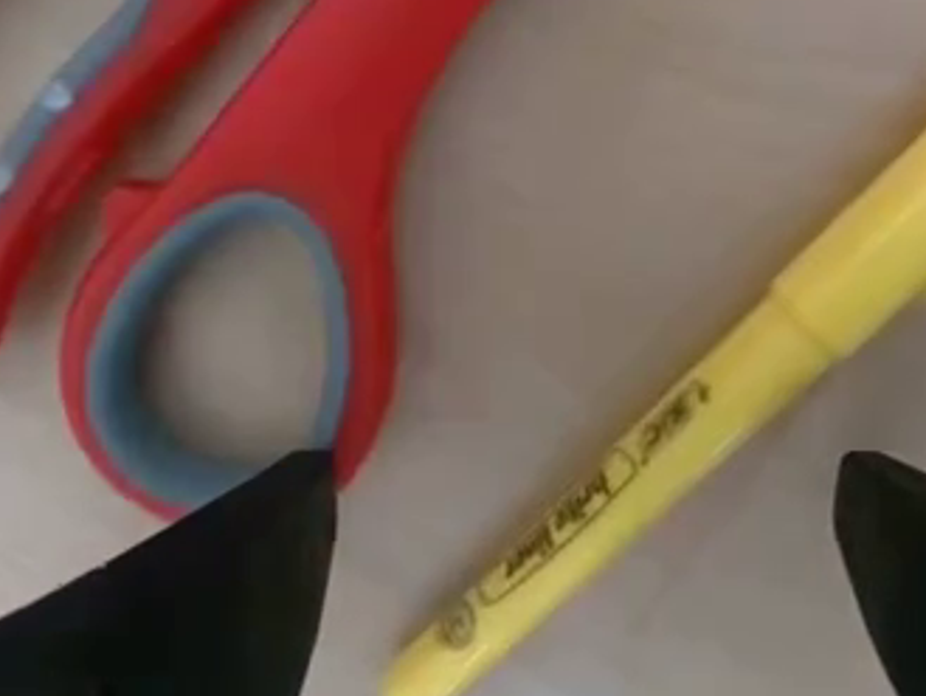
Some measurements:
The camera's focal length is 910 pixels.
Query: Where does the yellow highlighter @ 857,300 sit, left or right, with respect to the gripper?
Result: It's right for the yellow highlighter @ 857,300.
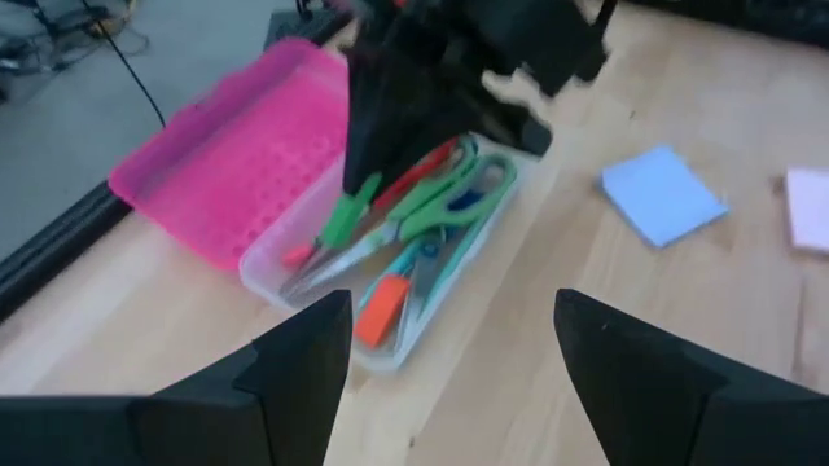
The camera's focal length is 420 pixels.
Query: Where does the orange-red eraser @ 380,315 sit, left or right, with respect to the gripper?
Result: It's left for the orange-red eraser @ 380,315.
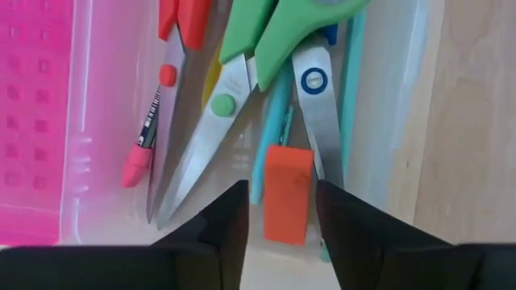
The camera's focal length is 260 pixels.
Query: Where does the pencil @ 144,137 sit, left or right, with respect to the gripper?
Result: It's left for the pencil @ 144,137.
